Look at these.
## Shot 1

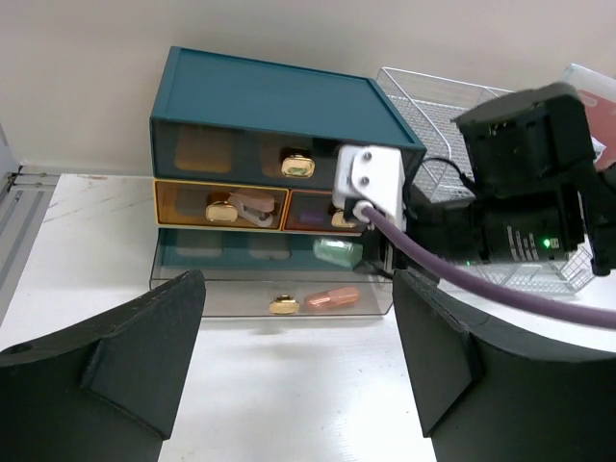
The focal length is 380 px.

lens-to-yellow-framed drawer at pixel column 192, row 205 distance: 46.4 centimetres
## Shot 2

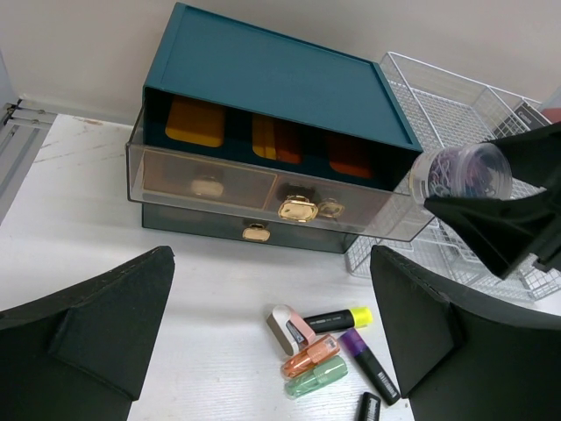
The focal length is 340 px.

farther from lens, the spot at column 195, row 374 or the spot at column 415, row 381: the spot at column 195, row 374
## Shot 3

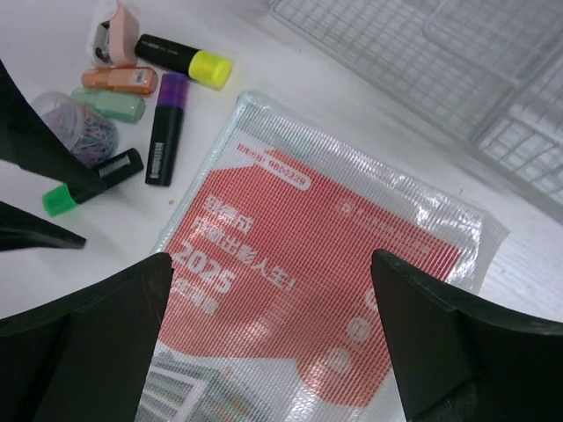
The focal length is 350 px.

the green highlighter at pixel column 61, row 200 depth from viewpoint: 32.6 centimetres
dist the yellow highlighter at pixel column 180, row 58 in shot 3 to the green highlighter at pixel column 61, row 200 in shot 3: 17.4 centimetres
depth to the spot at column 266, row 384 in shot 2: 41.2 centimetres
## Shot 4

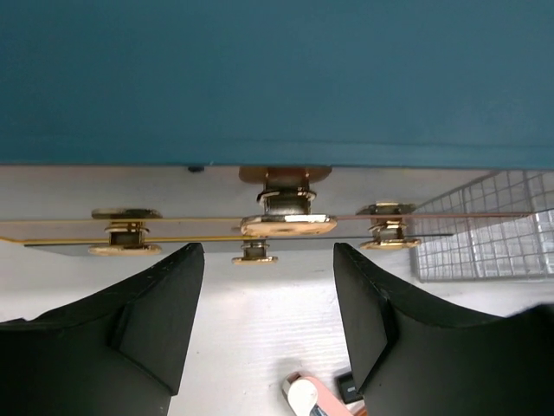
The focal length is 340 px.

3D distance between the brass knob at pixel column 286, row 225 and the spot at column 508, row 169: 8.2 centimetres
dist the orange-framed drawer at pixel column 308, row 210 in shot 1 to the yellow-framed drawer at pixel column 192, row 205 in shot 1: 14.8 centimetres
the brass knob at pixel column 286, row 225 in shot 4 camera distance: 13.1 centimetres
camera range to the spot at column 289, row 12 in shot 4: 12.2 centimetres
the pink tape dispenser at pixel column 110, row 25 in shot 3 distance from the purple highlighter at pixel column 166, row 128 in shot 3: 12.5 centimetres
